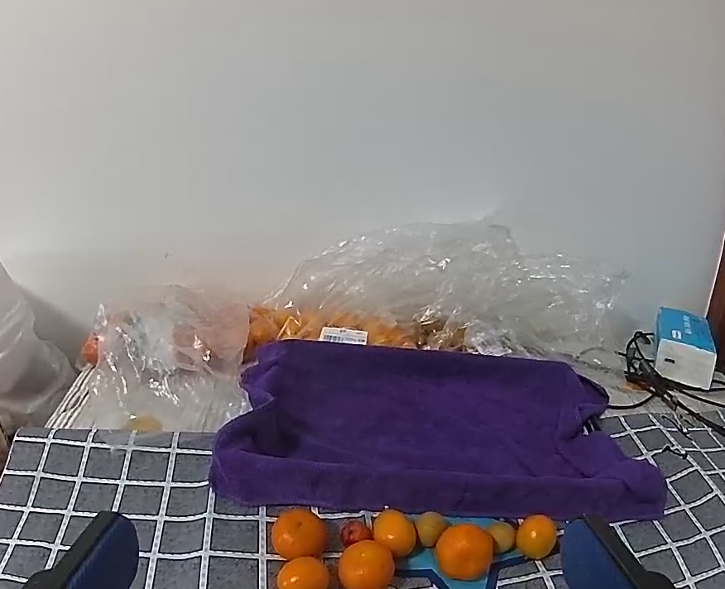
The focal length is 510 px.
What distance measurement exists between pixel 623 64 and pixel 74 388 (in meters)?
0.829

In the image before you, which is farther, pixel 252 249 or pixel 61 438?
pixel 252 249

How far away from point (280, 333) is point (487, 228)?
306 millimetres

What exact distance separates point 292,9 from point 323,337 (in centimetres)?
41.3

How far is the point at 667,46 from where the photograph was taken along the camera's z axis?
0.588 metres

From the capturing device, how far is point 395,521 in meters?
0.342

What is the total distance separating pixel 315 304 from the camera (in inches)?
24.61

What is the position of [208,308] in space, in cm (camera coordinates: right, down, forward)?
(-17.6, 1.4, 57.0)

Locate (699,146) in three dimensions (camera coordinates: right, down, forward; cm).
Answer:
(51.6, -25.0, 64.1)

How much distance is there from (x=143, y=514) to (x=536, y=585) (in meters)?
0.313

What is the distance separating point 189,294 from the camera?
569 millimetres

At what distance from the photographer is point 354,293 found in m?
0.637

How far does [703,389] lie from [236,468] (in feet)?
1.968

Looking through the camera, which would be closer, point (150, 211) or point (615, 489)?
point (615, 489)

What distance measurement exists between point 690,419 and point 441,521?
0.378 meters

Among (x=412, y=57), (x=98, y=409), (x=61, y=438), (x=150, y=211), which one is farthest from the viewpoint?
(x=150, y=211)

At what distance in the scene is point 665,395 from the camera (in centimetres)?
55.0

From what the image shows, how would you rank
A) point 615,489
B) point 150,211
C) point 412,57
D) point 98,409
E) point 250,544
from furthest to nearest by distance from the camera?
point 150,211 > point 412,57 > point 98,409 > point 615,489 > point 250,544

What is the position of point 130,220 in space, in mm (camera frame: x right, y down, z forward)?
(-314, -109, 642)

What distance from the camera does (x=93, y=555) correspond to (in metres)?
0.077

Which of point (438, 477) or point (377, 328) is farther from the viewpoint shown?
point (377, 328)

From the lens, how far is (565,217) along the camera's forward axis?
67.5cm

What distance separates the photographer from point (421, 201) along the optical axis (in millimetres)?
660
